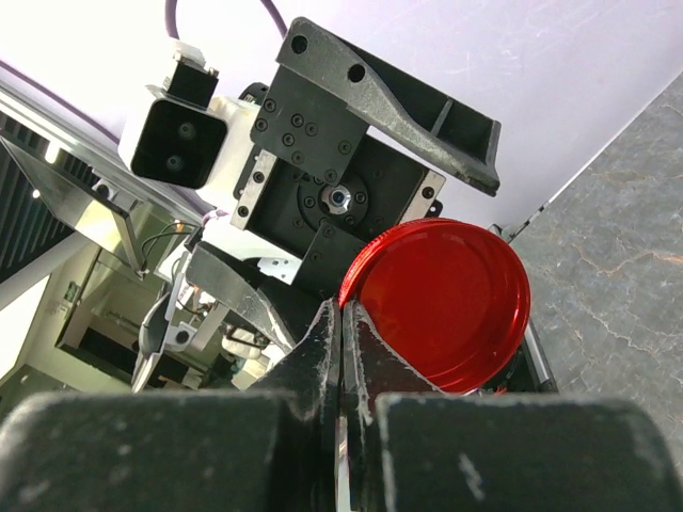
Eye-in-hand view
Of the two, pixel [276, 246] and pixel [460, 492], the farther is pixel [276, 246].
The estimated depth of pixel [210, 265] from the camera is 0.228 m.
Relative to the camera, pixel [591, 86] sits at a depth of 0.639 m.
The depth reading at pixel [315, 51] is 0.193 m.
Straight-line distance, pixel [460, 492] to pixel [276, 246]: 0.214 m.
